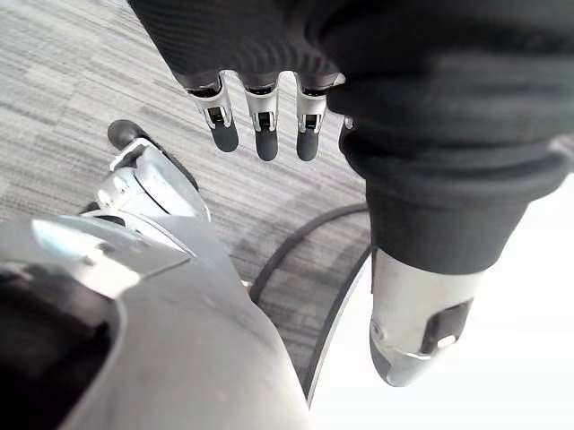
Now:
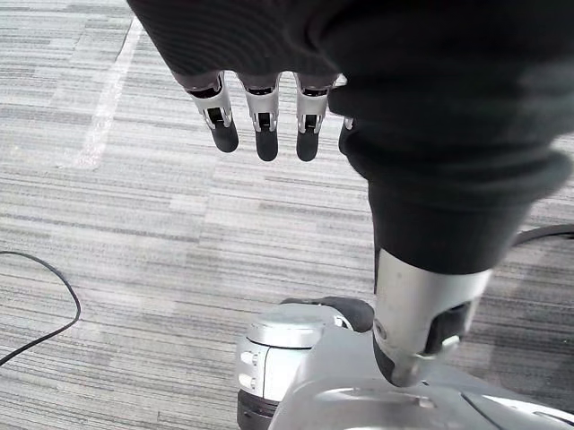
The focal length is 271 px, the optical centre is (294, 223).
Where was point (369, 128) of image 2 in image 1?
on the gripper
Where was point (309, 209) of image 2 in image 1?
[197, 129]
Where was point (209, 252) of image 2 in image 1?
[66, 140]
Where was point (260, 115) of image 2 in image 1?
on the gripper
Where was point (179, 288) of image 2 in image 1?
[19, 171]
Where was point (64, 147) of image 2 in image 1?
out of view
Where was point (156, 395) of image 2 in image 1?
out of view
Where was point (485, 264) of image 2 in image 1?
on the gripper
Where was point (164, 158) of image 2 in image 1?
[33, 17]
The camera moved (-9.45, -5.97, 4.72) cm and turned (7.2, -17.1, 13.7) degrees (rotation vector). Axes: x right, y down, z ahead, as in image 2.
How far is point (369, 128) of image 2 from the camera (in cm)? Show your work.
Same point in image 1: it moves with the camera, so can't triangulate
Depth ≈ 6.0 cm
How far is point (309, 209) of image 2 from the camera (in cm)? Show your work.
Same point in image 1: (197, 129)
Lens distortion: small
Corrected for the turn = (197, 129) rotated by (-7.2, 17.1, -13.7) degrees = (269, 184)
Disparity in x = 269 − 309 = -40 px
Pixels from centre = 269 − 294 = -25 px
Depth = (focal length × move right − pixels from centre × move ahead) / disparity = (271 × (-9.45) − (-25) × 4.72) / (-40) = (-2560.95 − (-118)) / (-40) = -2442.95 / (-40) = 61.1 cm
